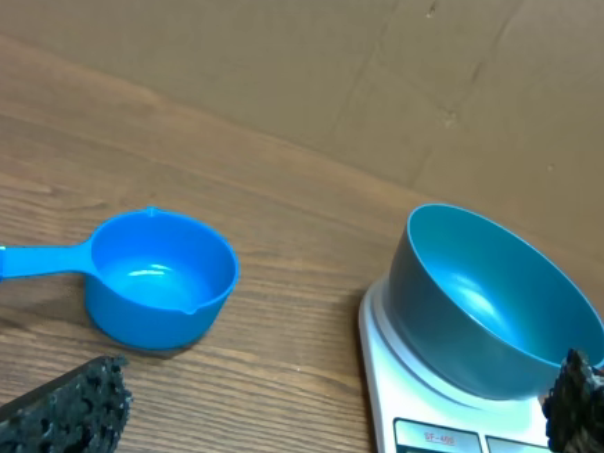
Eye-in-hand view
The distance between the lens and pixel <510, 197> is 69 cm.
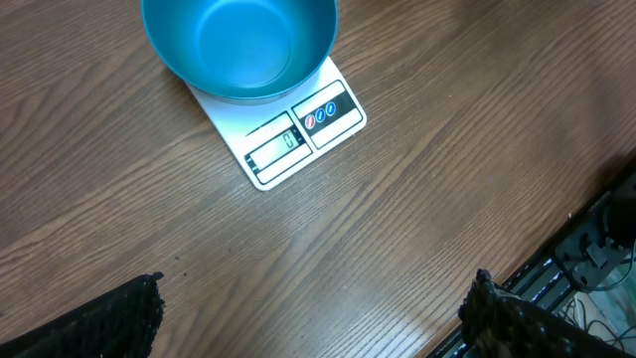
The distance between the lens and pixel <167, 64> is 26 cm.
